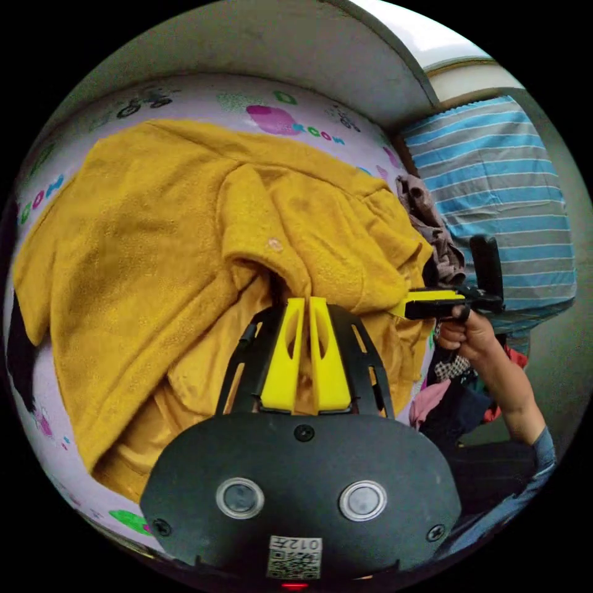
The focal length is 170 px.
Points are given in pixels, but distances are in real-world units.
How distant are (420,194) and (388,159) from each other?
0.26 metres

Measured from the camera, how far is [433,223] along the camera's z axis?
19.70 inches

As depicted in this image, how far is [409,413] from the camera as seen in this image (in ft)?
1.53

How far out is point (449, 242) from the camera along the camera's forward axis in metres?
0.52

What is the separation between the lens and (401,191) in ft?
1.72

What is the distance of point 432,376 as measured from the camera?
557 mm

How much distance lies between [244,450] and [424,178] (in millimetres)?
1129

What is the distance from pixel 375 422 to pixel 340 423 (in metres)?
0.01

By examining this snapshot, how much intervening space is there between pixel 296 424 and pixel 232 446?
0.074ft

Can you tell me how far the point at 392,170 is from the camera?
546 mm

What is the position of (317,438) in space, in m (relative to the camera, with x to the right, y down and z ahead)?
(0.006, 0.044, 0.045)

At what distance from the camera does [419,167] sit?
2.013 ft

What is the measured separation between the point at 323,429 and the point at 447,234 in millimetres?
816

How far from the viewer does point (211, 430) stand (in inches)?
1.78

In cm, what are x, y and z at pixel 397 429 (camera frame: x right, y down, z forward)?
(3.5, 4.5, 4.5)

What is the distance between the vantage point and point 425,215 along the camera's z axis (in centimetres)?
49.4

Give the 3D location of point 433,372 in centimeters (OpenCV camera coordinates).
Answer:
(56.2, 29.2, 55.3)
